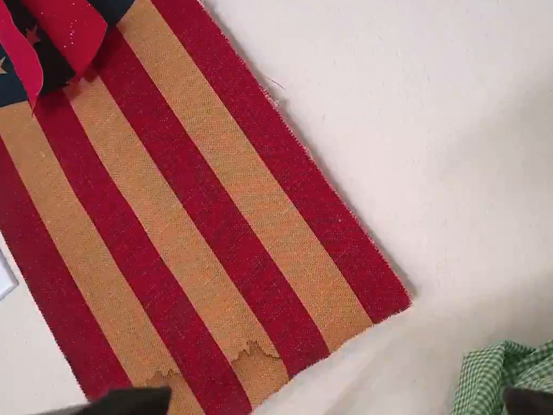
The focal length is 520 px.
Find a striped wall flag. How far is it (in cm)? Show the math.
Location: (190, 256)
Edges: (12, 255), (255, 80)
Span in the image = sqrt((255 - 12)^2 + (255 - 80)^2) = 299 px
Real span: about 33.6 cm
Depth = focal length * real span / span in the image = 520 * 33.6 / 299 = 58.4 cm
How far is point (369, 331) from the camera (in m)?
0.52
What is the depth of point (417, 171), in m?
0.53
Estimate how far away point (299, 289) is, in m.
0.53
